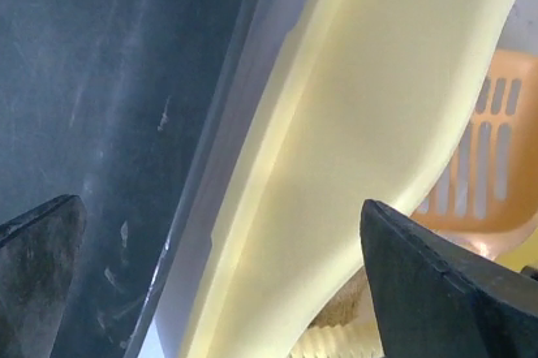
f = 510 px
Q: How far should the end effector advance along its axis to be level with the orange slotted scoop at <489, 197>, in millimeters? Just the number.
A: 100
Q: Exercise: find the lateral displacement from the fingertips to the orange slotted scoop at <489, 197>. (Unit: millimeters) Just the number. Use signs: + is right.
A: +152
